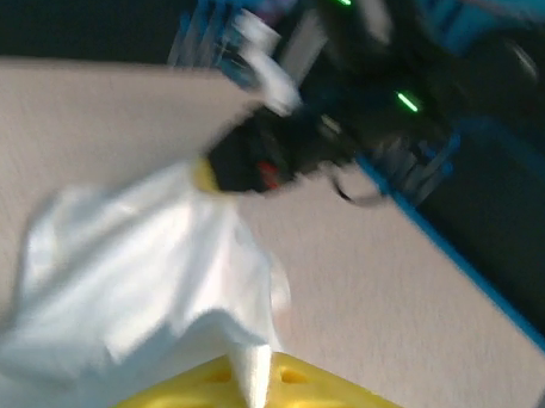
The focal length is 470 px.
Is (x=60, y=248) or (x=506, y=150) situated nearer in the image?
(x=60, y=248)

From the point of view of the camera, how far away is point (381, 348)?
1.725 ft

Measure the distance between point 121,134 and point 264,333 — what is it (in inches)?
12.55

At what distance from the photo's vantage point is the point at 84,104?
0.594 metres

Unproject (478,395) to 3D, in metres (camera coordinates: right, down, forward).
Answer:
(0.239, 0.223, 0.545)

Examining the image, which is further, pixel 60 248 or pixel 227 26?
pixel 227 26

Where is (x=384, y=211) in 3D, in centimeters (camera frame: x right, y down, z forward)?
(18.1, 1.3, 76.4)

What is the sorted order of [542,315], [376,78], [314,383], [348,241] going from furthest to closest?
[542,315] > [348,241] > [376,78] > [314,383]

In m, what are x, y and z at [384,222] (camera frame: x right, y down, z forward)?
(0.175, 0.029, 0.738)

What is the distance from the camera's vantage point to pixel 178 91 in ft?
2.406

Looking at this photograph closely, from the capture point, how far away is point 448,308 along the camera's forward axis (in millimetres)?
646

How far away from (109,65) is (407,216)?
53.3 cm

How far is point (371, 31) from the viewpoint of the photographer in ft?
0.998

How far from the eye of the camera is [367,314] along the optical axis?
558 mm

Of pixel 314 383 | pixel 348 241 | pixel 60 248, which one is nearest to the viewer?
pixel 314 383

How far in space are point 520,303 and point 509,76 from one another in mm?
568

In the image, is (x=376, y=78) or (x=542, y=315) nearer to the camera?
(x=376, y=78)

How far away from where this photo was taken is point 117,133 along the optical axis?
58.4cm

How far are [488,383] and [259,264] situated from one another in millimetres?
330

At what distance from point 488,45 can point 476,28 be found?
1.667 feet

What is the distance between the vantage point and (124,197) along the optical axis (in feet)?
1.423

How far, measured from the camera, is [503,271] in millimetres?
746

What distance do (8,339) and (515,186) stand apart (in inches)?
27.38
